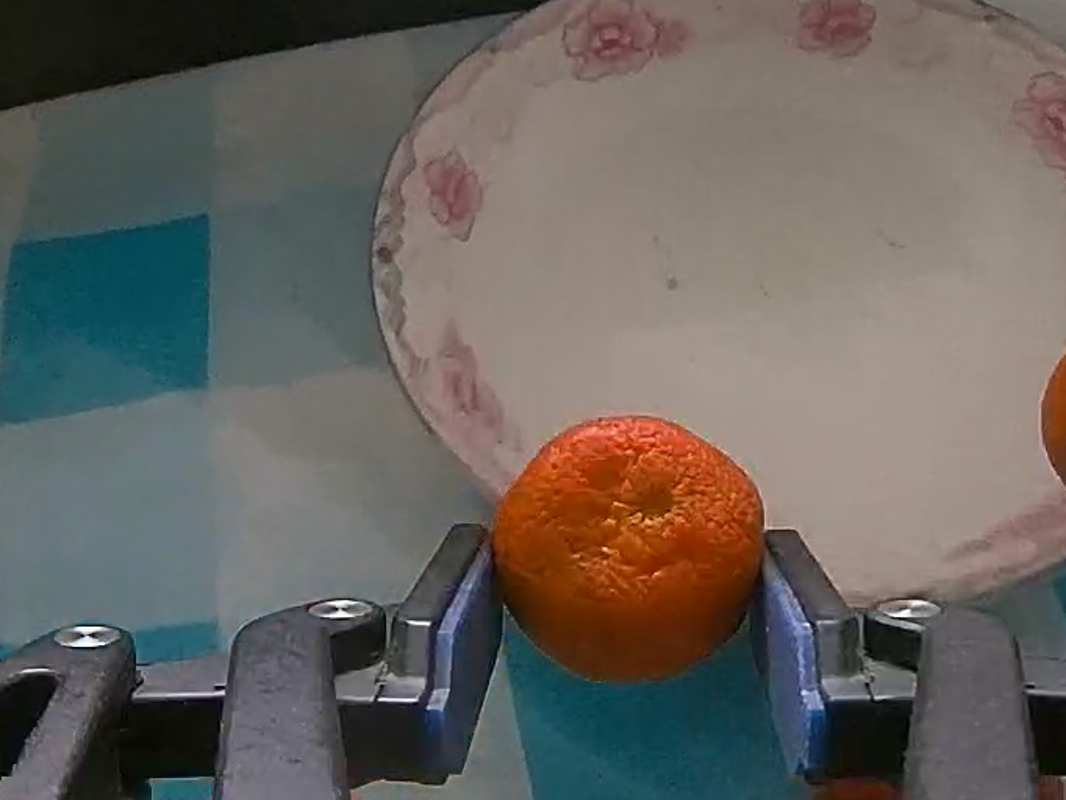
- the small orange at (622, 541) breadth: 3.1 cm
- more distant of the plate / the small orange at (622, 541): the plate
